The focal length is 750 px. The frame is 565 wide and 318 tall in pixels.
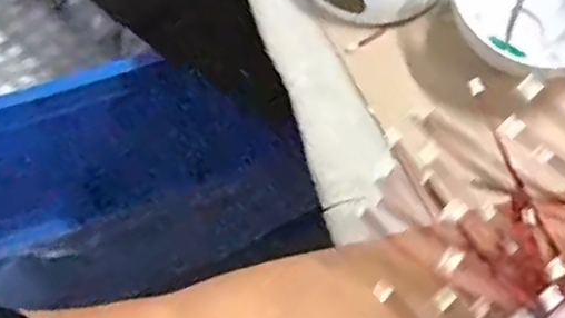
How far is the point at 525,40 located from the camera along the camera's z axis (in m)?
0.51

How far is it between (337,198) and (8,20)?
0.69 meters

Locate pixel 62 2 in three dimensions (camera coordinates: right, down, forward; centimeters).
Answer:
(-28.7, -20.7, 102.8)

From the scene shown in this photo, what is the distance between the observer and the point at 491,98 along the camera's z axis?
18.91 inches

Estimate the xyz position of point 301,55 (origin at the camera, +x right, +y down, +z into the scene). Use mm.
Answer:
(14, -71, 512)

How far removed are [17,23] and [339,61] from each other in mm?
621

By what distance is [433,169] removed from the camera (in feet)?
1.10

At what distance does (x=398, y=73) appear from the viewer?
0.49 m

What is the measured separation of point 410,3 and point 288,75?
0.317ft

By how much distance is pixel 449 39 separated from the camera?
49.5 centimetres

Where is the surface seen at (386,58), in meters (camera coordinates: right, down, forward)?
(0.070, -0.068, 0.503)

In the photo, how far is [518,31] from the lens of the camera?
1.675 feet

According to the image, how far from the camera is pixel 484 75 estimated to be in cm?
48.3

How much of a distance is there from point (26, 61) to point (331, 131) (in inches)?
23.41

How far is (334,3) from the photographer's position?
52.4cm

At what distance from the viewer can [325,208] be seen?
465 millimetres
